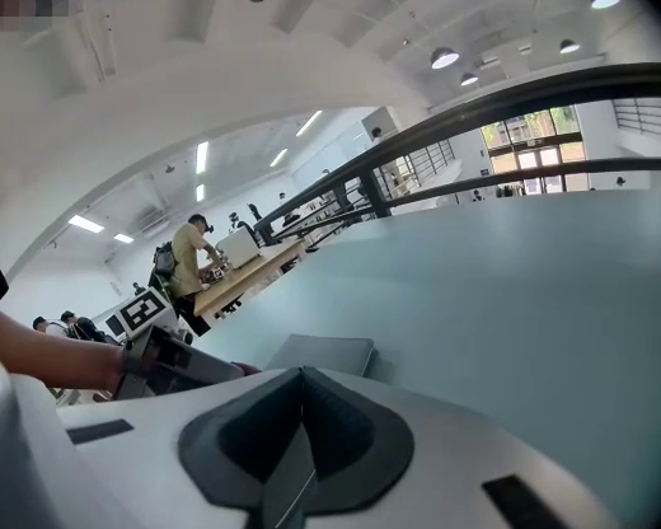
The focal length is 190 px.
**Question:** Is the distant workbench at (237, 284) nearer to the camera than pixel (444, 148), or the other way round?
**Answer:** Looking at pixel (444, 148) and the distant workbench at (237, 284), the camera sits closer to the distant workbench at (237, 284).

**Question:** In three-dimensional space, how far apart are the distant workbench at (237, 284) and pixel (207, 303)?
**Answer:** As the crow flies, the distant workbench at (237, 284) to pixel (207, 303) is 0.7 ft.

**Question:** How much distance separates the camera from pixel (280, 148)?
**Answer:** Pixel (280, 148) has a depth from the camera of 16.7 ft.

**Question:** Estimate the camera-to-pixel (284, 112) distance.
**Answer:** In this image, the depth of pixel (284, 112) is roughly 7.3 ft.

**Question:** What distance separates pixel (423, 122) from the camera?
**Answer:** Pixel (423, 122) lies at roughly 1.8 ft from the camera.

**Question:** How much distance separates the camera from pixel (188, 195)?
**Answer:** Pixel (188, 195) has a depth from the camera of 14.7 ft.

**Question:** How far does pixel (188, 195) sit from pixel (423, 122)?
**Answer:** Taking depth into account, pixel (423, 122) and pixel (188, 195) are 20.1 ft apart.

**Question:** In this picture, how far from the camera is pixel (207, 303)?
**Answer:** The estimated depth of pixel (207, 303) from the camera is 3.0 ft.

